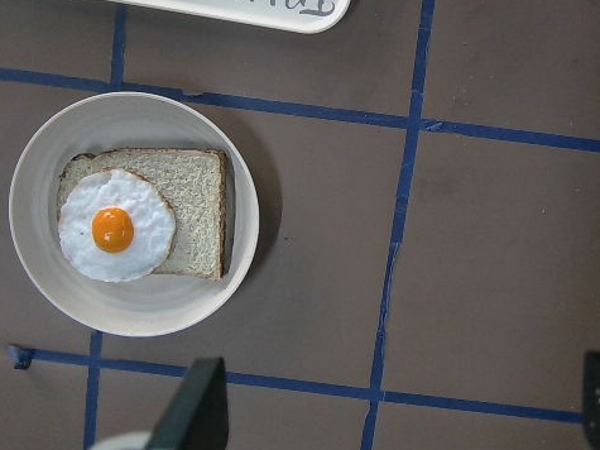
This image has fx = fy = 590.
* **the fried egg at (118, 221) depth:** 45.6 cm.
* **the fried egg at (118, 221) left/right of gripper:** Left.
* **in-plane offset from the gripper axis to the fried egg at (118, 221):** Left by 19.9 cm; down by 2.6 cm.
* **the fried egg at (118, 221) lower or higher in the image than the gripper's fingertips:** Higher.
